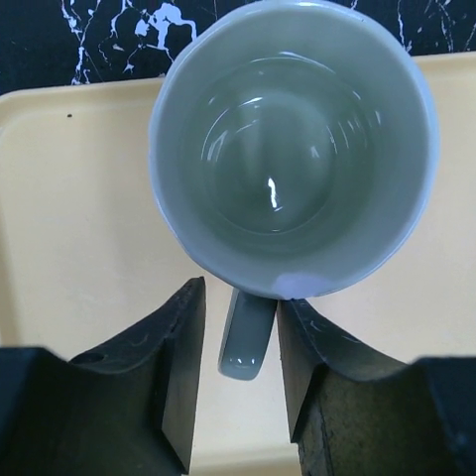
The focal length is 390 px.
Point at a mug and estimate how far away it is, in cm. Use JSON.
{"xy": [294, 128], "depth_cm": 14.0}
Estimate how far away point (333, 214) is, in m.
0.14
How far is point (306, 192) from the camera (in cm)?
14.4
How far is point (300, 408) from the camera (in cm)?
9.8
